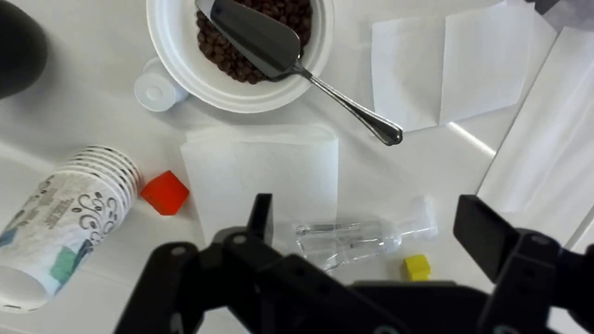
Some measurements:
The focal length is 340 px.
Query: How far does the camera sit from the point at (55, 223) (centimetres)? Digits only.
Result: 29.7
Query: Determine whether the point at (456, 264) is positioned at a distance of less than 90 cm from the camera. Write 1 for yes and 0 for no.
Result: 1
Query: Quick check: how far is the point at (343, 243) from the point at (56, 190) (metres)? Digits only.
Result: 0.323
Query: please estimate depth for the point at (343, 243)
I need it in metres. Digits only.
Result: 0.448
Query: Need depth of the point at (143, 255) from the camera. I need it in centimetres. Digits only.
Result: 48.8
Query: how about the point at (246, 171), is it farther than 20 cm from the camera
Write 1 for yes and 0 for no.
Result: 1
